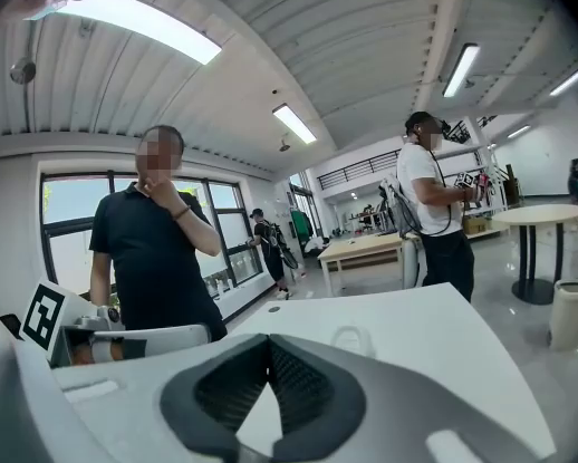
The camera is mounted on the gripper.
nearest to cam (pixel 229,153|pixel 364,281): pixel 364,281
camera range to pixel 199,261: 2.54 m
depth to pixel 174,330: 0.11 m
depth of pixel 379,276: 2.57 m
